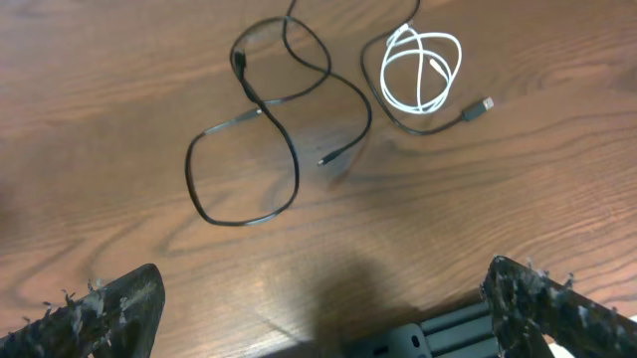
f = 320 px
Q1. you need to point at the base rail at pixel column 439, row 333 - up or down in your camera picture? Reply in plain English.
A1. For the jaws to point directly at the base rail at pixel column 439, row 333, the camera frame direction is down.

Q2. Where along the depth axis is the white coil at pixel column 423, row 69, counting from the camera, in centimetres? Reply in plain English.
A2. In camera coordinates, the white coil at pixel column 423, row 69 has a depth of 43.7 centimeters.

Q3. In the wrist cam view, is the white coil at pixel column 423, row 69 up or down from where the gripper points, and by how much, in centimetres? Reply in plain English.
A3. In gripper coordinates, the vertical delta from the gripper's pointing axis to the white coil at pixel column 423, row 69 is 2.4 centimeters up.

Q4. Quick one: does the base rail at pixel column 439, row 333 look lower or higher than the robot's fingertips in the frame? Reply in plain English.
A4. In the frame, the base rail at pixel column 439, row 333 appears lower than the robot's fingertips.

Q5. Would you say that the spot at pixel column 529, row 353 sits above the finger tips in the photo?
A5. No.

